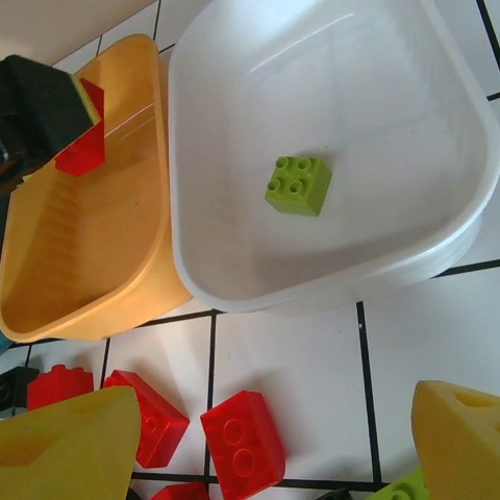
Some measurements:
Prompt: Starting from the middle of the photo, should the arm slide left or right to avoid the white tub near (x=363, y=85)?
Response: Left

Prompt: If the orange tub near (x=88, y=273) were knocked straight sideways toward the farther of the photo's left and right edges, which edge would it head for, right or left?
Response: Right

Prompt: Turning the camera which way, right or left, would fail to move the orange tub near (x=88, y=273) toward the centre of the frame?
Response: Right

